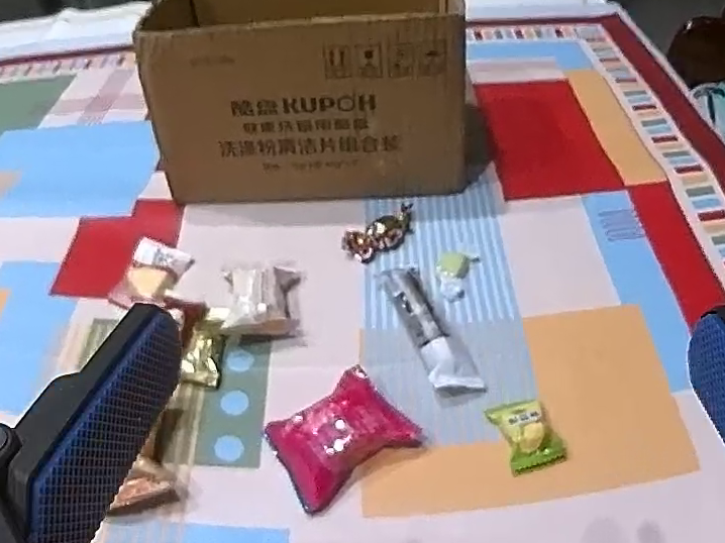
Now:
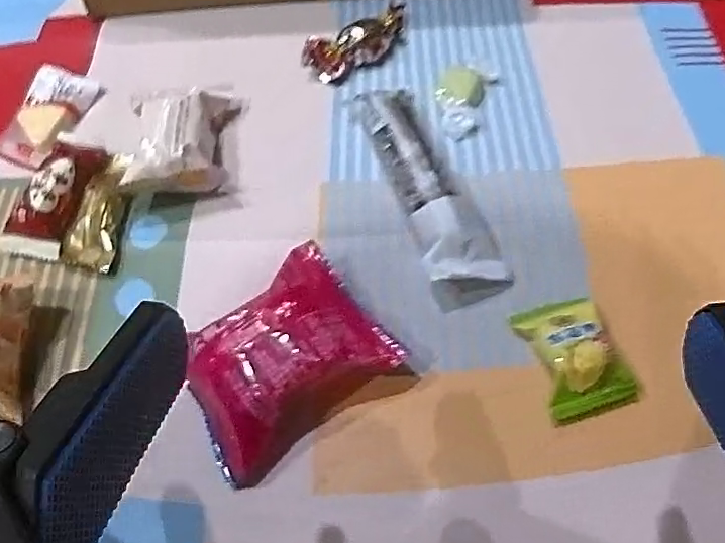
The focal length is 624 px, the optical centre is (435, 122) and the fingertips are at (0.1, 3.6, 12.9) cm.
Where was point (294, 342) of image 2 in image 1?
[349, 423]
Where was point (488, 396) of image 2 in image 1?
[471, 458]
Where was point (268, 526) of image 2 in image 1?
[331, 540]
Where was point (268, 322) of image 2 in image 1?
[331, 413]
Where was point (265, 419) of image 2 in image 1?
[332, 472]
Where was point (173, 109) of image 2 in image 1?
[256, 278]
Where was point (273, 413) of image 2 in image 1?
[337, 468]
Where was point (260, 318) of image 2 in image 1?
[325, 411]
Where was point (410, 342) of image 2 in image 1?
[421, 426]
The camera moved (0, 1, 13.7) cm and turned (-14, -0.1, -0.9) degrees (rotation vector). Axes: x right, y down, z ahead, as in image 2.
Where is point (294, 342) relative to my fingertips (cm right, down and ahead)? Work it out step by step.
Match in image 1: (349, 423)
Lens distortion: too large to triangulate
Depth by eye ≈ 18.3 cm
Right of the camera ≈ -4.4 cm
Down from the camera ≈ 6.9 cm
From the fingertips = (right, down, depth) - fingertips = (-4.4, 6.9, 18.3) - (0.1, 3.6, 12.9) = (-4.5, 3.3, 5.4) cm
Would closing now pinch that exact spot? no
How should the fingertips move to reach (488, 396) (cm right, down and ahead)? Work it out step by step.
Match in image 1: (471, 458)
Lens distortion: too large to triangulate
Depth by eye ≈ 19.7 cm
Right of the camera ≈ 1.8 cm
Down from the camera ≈ 9.3 cm
From the fingertips = (right, down, depth) - fingertips = (1.8, 9.3, 19.7) - (0.1, 3.6, 12.9) = (1.7, 5.7, 6.8) cm
Would closing now pinch that exact spot? no
